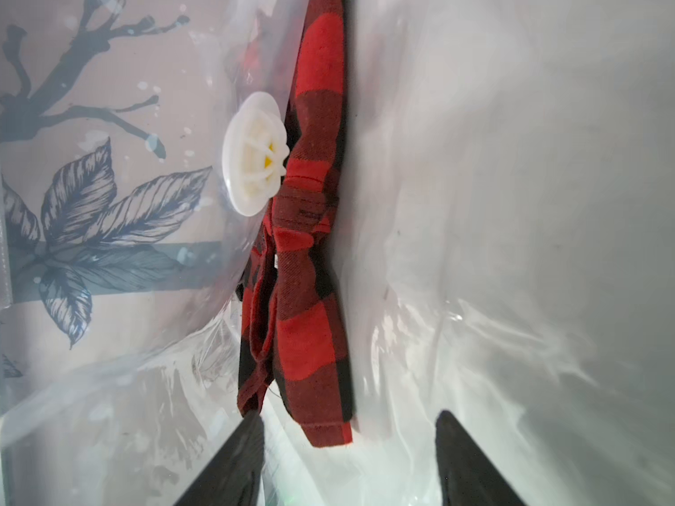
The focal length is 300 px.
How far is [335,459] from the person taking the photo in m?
0.226

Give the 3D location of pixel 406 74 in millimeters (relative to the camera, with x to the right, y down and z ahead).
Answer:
(33, -80, 144)

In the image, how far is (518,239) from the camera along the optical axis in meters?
0.099

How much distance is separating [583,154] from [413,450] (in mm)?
138

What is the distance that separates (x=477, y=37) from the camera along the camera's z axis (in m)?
0.109

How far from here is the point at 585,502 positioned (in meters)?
0.083

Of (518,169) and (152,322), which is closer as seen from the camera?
(518,169)

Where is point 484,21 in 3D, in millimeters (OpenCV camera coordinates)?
(53, -77, 107)

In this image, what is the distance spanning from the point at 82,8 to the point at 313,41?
522mm

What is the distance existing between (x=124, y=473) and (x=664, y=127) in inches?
32.06

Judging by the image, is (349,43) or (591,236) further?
(349,43)

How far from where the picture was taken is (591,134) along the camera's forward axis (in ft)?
0.263

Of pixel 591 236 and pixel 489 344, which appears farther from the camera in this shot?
pixel 489 344

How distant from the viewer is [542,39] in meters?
0.090

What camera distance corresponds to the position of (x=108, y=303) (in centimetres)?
53.6

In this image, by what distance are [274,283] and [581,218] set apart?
201mm

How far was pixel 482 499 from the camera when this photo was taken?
63mm
